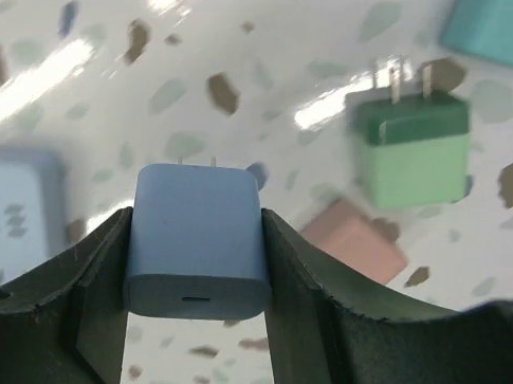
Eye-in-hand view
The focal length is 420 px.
Operator: What's the camera's distance to the blue plug @ (194,238)?
Robot: 12.1 centimetres
Operator: What's the camera's distance to the green plug @ (411,147)?
Robot: 17.2 centimetres
Operator: What's the camera's distance to the pink plug @ (353,243)?
Robot: 19.2 centimetres
Operator: What's the camera's distance to the teal block?
Robot: 15.2 centimetres
Operator: Can you measure the pink plug @ (353,243) to the blue plug @ (194,238)?
Robot: 10.3 centimetres
Operator: Quick check: width of the blue plug @ (194,238)?
Robot: 3.9 centimetres
Operator: how far apart the teal block @ (494,6) and the green plug @ (411,147)
Robot: 5.9 centimetres
